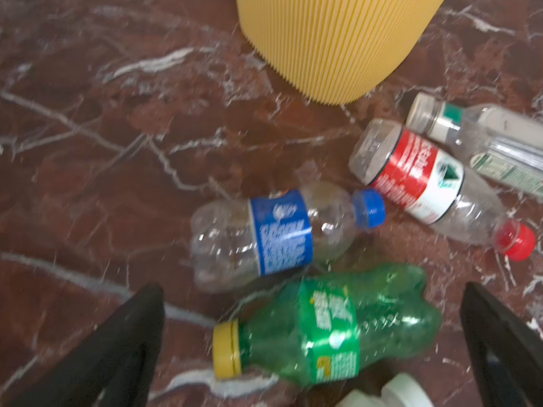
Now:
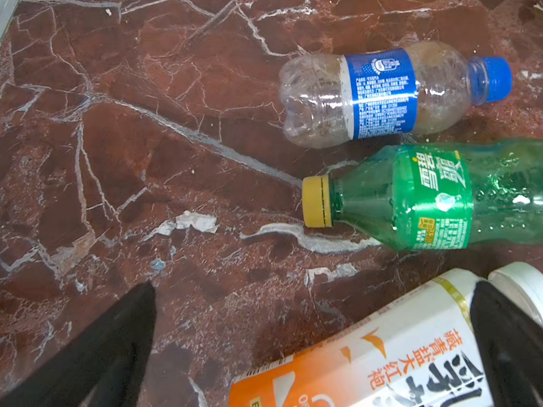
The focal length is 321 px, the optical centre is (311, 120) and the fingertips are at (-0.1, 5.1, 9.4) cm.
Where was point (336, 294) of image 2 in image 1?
out of view
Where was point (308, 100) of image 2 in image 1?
[217, 250]
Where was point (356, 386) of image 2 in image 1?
out of view
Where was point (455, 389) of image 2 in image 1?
out of view
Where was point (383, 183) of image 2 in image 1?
[286, 323]
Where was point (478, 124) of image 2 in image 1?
[367, 240]
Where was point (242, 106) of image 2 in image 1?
[152, 245]
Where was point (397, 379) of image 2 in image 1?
out of view
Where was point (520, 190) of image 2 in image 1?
[394, 315]
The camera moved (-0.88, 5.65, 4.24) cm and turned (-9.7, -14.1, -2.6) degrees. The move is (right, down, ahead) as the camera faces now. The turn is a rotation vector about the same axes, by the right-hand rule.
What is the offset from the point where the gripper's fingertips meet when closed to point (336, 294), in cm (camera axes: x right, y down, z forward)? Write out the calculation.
In image 1: out of view, so can't triangulate
Depth by eye ≈ 21.7 cm
Right of the camera ≈ 1.7 cm
Down from the camera ≈ 11.0 cm
From the fingertips = (right, down, depth) - fingertips = (1.7, 11.0, 21.7) - (-0.1, 5.1, 9.4) = (1.8, 5.9, 12.3) cm
Between the fingers? no
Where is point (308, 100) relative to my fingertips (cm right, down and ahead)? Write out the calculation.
In image 1: (217, 250)
Lens distortion: small, but non-square pixels can throw off triangulation
Depth by eye ≈ 20.5 cm
Right of the camera = (x - centre x) · depth / focal length = (308 - 311) · 20.5 / 321 = -0.2 cm
Down from the camera = (y - centre y) · depth / focal length = (100 - 120) · 20.5 / 321 = -1.3 cm
From the fingertips = (right, down, depth) - fingertips = (-0.2, -1.3, 20.5) - (-0.1, 5.1, 9.4) = (-0.1, -6.4, 11.1) cm
Between the fingers? no
